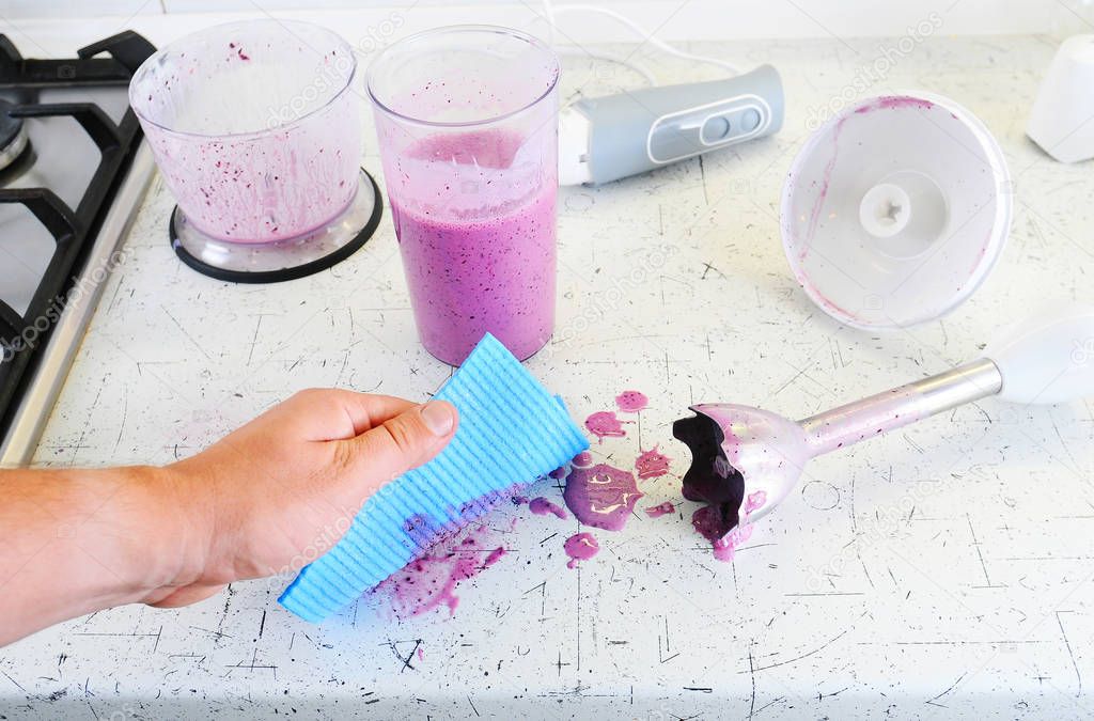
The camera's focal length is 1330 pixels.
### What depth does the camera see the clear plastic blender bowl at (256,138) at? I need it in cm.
69.4

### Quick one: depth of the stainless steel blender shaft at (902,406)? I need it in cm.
63.8

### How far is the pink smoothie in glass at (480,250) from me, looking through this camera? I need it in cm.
64.1

